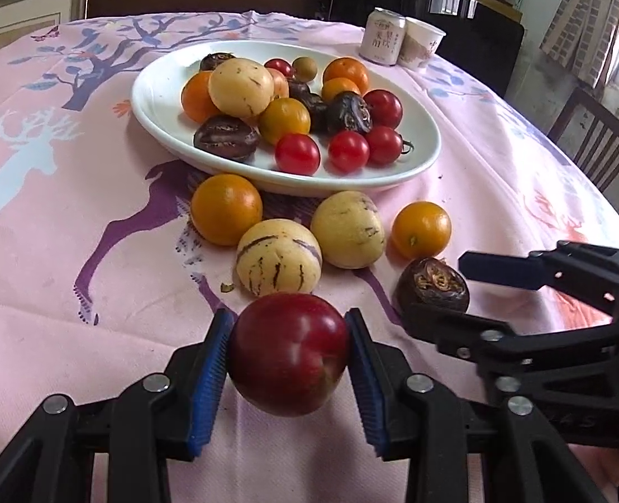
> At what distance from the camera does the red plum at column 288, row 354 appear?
I'd estimate 9.3 centimeters.
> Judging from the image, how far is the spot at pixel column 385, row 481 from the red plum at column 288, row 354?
I'd say 7.9 centimeters.
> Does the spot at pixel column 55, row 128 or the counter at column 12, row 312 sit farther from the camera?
The spot at pixel column 55, row 128 is deeper.
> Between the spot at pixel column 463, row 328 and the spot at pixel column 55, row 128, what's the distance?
Estimated: 31.3 centimeters.
